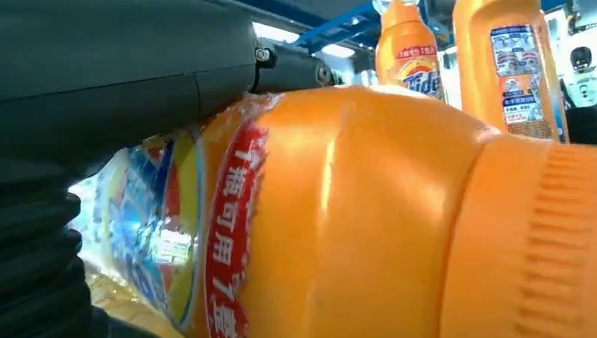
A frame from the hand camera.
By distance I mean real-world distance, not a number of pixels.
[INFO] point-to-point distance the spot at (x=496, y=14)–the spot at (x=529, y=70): 6.7 cm.
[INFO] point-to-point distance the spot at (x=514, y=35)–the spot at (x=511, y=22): 1.5 cm.
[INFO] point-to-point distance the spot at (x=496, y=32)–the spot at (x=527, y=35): 3.2 cm.
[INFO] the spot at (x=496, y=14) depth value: 33.2 cm.
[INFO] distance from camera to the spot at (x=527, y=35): 32.9 cm.
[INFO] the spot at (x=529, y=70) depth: 32.6 cm.
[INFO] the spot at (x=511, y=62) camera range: 32.8 cm.
